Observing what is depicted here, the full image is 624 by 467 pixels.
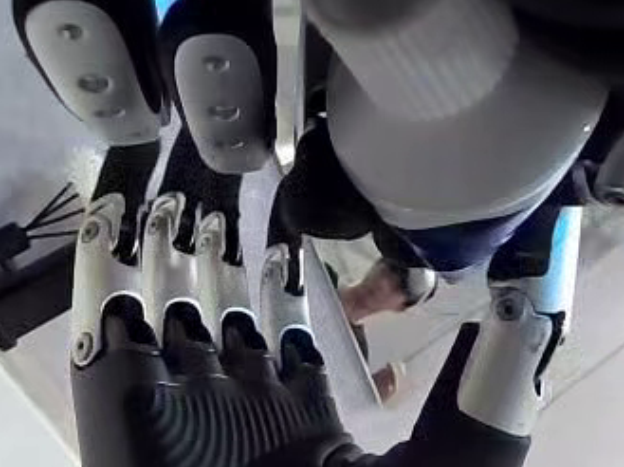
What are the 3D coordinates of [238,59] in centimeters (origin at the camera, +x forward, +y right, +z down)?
(9.8, -1.3, -3.0)

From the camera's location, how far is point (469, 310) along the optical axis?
823 mm

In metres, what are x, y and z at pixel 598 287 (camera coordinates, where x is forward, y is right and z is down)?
(0.928, 0.474, 0.089)

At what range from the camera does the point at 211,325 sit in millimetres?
167

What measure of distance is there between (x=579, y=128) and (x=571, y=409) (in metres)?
0.979

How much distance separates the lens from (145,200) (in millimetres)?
171

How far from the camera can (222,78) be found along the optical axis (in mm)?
101

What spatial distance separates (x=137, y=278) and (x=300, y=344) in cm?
5.2

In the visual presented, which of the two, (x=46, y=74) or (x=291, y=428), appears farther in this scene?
(x=291, y=428)

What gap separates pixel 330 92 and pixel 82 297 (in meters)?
0.093

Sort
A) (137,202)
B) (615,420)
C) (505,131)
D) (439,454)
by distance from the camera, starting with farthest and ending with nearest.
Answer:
1. (615,420)
2. (137,202)
3. (439,454)
4. (505,131)

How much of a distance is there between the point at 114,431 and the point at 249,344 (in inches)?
1.72

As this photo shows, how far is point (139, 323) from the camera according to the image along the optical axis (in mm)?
153

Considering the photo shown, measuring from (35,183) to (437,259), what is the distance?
1.502 feet

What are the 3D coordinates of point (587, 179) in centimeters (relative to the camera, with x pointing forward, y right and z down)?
(9.6, 4.8, -0.9)

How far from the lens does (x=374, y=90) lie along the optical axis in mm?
73

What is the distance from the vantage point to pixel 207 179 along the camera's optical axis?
17.4 cm

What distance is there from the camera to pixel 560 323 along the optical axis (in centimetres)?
12.7

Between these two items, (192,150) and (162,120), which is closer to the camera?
(162,120)

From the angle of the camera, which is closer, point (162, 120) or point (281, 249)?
point (162, 120)

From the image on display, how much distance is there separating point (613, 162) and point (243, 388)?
0.107 meters

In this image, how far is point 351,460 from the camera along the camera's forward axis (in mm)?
147

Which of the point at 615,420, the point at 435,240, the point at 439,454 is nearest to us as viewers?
the point at 435,240
